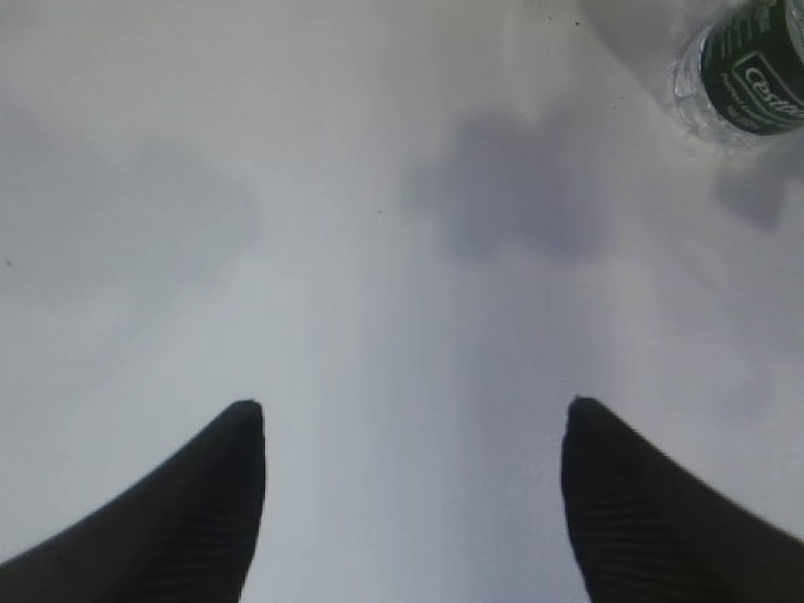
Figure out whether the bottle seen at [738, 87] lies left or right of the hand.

right

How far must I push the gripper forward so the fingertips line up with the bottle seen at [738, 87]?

roughly 163 millimeters

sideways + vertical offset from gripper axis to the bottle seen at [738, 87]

right 132 millimeters, then up 55 millimeters

